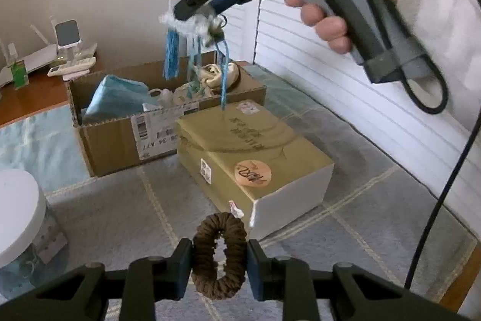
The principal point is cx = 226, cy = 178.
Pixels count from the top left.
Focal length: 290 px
With the camera at the origin and axes x right, y down, z forward, what are the coordinates of the white lid in cm?
=> (-16.3, 3.3, 16.3)
In the camera's frame, with x right, y down, z forward, what is the (x, y, z) position of the sachet in cm?
=> (-2.7, -14.6, 23.9)
